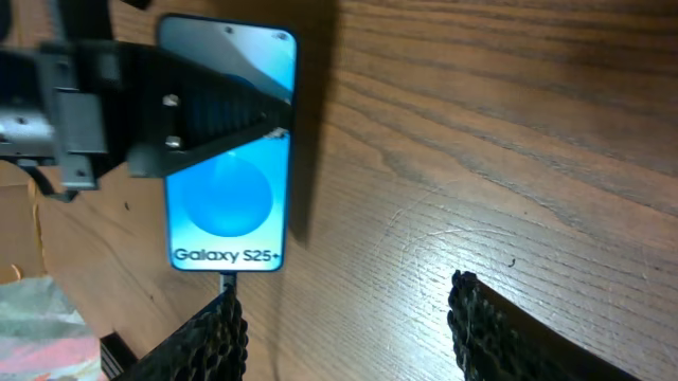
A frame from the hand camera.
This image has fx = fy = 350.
1. Check the distance from my fingertips to the phone.
It's 0.132 metres.
